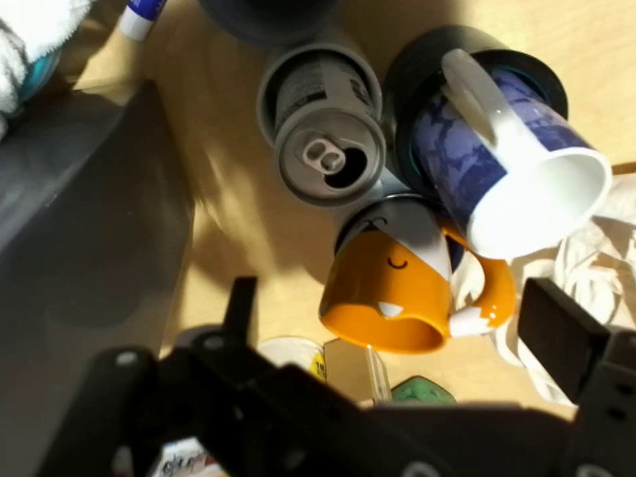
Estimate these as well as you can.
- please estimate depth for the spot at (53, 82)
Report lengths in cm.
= 35.4
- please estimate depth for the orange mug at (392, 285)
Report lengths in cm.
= 29.6
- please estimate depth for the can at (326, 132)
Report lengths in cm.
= 21.5
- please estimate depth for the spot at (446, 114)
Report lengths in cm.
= 28.1
